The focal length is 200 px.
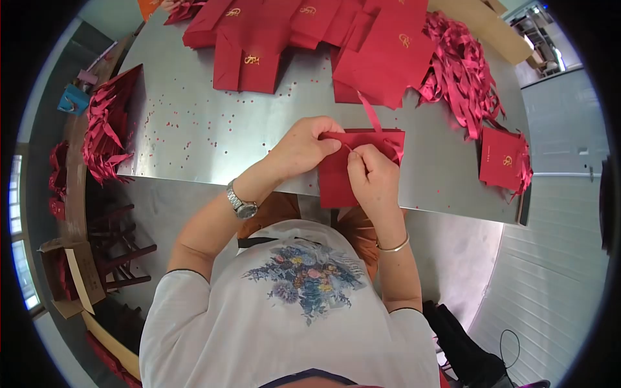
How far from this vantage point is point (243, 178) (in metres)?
0.247

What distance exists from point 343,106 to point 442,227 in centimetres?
119.5

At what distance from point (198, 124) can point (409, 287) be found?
0.516 m

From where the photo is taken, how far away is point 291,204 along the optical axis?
0.529m

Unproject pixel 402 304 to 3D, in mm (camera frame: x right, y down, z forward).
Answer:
(162, 182, 300)

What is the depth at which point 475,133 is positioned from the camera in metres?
0.326

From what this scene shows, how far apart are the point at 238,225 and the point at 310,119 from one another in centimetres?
17.8

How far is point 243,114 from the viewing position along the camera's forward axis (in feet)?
1.103

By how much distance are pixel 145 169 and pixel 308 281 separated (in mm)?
433

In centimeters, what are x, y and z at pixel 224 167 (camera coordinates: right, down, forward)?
(-16.9, -7.0, 34.3)

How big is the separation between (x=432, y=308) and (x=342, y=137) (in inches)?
57.32

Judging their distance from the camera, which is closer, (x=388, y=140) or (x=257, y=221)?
(x=388, y=140)

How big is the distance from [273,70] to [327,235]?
355 millimetres

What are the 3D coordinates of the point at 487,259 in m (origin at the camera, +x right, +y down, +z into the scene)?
(1.631, 0.521, 1.268)

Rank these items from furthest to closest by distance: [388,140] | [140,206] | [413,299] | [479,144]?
[140,206] → [479,144] → [413,299] → [388,140]

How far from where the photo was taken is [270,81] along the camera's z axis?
0.309m

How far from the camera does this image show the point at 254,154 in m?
0.343

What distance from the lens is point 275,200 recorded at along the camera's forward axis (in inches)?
19.47

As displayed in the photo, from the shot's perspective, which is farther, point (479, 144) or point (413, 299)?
point (479, 144)

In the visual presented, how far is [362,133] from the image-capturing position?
0.275 meters

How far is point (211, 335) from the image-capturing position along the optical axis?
0.484 ft

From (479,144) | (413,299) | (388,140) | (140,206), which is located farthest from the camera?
(140,206)

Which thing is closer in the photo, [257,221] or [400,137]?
[400,137]
